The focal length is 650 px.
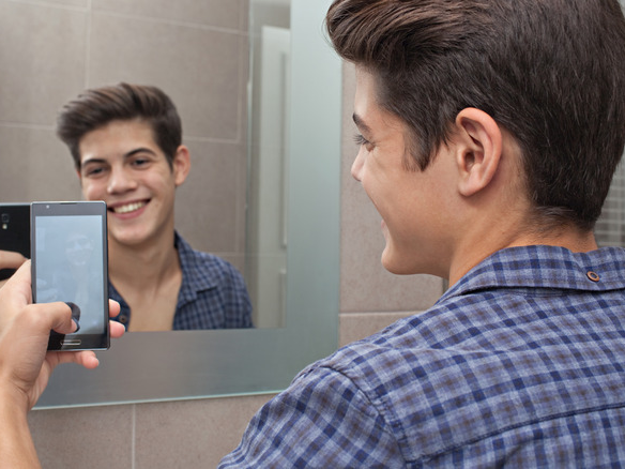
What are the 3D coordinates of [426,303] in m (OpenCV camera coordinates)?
(0.19, 0.12, 1.11)

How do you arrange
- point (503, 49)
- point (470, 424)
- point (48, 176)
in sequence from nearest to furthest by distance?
point (470, 424) < point (503, 49) < point (48, 176)

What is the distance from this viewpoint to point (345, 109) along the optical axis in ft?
3.39

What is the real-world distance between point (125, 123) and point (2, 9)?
0.67ft

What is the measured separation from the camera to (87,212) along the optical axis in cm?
71

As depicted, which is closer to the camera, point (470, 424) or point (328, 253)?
point (470, 424)

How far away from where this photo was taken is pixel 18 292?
66 centimetres

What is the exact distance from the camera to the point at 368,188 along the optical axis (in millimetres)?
577

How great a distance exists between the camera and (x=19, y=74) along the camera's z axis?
2.61 ft

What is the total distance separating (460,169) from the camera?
0.51 m

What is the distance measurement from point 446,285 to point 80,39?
0.72 metres

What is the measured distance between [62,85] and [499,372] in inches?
25.9

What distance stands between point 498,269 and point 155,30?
1.99 ft

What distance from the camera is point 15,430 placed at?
22.3 inches

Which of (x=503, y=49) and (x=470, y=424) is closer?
(x=470, y=424)

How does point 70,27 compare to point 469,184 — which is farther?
point 70,27

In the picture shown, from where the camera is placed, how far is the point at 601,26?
50 cm

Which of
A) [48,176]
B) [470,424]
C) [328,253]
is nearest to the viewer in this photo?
[470,424]

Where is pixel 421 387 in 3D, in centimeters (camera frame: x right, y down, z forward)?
(7, 9, 40)

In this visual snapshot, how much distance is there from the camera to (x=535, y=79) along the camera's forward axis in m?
0.48

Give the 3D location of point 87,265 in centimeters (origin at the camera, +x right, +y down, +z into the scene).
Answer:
(-25, 3, 70)

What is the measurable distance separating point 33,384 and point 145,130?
366 mm

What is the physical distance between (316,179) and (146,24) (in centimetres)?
34
